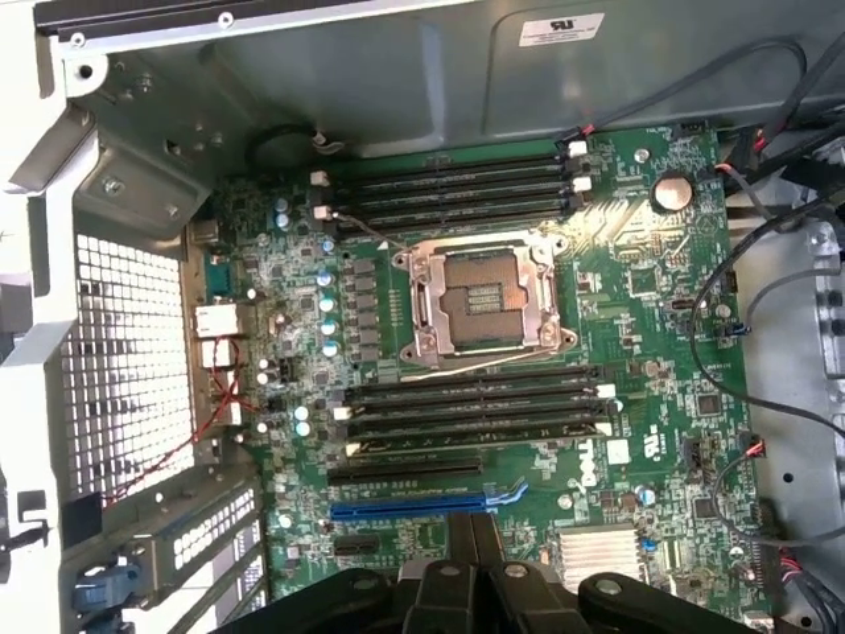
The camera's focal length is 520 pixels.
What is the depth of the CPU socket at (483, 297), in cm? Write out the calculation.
Real size ≈ 8.3 cm
Edge pixels: (412, 305), (555, 289)
Size in pixels = √((555 − 412)² + (305 − 289)²) = 144 px
Distance from the camera = focal length × real size ÷ size in pixels = 520 × 8.3 ÷ 144 = 30.0 cm
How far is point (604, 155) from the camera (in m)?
0.30
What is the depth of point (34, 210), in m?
0.18
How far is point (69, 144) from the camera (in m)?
0.18
